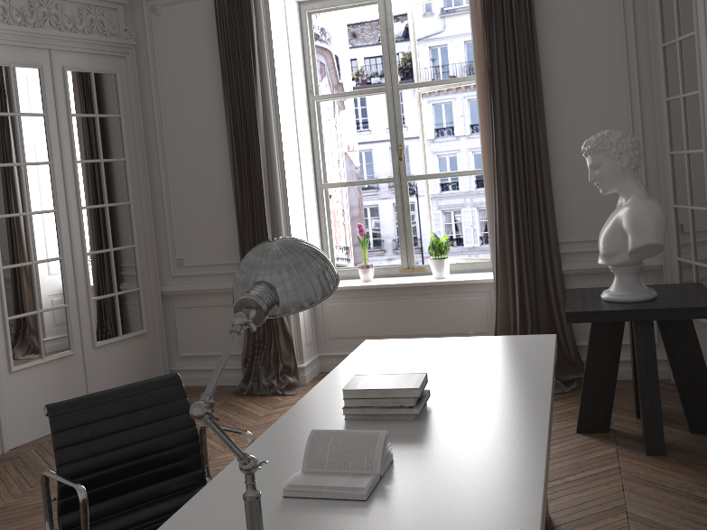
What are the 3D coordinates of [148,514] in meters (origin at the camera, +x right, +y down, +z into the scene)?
(-0.67, 0.82, 2.65)

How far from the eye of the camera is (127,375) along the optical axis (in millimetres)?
6029

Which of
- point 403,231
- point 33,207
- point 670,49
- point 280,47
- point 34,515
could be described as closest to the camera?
point 34,515

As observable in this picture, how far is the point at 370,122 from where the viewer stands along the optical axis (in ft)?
30.5

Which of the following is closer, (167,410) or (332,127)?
(167,410)

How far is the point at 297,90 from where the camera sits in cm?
633

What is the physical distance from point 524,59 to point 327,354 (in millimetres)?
2739

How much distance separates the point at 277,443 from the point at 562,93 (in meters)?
3.75

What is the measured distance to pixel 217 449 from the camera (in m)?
4.83

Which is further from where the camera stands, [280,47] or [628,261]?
[280,47]

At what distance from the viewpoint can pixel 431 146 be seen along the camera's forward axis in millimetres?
9222

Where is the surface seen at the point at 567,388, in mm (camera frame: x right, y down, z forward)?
(1417, 816, 5406)

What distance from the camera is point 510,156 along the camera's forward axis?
546 centimetres

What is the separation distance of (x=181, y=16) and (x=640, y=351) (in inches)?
162

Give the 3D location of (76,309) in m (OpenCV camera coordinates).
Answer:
(-1.96, 0.31, 5.62)

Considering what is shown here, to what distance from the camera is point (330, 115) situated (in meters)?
9.33

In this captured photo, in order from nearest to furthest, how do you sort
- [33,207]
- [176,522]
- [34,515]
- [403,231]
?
[176,522], [34,515], [33,207], [403,231]

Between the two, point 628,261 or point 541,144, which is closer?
point 628,261

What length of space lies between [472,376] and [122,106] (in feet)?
13.1

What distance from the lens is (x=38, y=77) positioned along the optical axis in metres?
5.35

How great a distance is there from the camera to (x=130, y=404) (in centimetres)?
268

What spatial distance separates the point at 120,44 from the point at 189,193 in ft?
4.10

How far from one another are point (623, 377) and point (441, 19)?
16.6 feet
